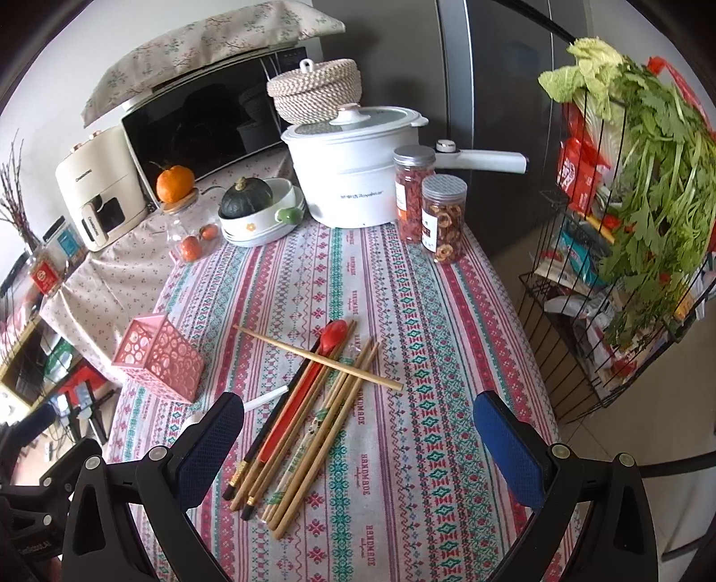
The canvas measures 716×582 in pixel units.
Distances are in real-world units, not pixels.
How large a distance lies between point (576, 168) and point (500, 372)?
11.57 inches

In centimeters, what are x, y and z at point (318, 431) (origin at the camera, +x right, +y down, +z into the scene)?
(-4.1, 11.5, 25.4)

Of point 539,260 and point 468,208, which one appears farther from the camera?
point 468,208

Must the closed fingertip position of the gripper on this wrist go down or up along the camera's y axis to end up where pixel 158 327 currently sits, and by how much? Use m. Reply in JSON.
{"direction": "up", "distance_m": 0.022}

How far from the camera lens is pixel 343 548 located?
178 millimetres

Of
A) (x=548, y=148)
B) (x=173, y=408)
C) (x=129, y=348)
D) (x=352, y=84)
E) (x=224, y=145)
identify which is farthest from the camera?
(x=548, y=148)

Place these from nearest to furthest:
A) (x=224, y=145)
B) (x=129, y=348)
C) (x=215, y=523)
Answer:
(x=215, y=523)
(x=129, y=348)
(x=224, y=145)

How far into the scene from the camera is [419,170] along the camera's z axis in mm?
323

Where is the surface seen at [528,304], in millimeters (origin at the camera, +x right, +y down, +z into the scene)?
(329, -20, 468)

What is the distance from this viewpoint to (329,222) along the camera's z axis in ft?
1.482

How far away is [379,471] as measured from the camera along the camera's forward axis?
0.734 ft

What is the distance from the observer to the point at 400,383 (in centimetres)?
28.1

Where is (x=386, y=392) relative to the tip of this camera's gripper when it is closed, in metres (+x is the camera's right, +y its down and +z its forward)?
(0.027, 0.044, 0.147)

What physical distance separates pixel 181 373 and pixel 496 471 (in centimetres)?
35.9

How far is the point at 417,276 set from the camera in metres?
0.375

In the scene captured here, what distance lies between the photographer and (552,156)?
0.641 m

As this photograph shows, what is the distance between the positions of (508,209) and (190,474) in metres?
0.863

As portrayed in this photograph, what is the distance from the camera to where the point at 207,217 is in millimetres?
488

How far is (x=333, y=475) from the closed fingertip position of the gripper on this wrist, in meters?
0.153

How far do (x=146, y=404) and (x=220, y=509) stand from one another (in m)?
0.200

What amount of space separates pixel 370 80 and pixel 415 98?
0.582ft

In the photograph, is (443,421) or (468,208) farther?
(468,208)

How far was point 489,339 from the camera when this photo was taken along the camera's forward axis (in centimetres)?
29.2

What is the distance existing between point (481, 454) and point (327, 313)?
0.812ft

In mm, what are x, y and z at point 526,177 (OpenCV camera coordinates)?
(492, -407, 633)

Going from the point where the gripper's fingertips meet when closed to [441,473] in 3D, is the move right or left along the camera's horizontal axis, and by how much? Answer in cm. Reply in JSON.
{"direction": "right", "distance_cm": 7.2}

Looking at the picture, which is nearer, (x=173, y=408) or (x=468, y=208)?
(x=173, y=408)
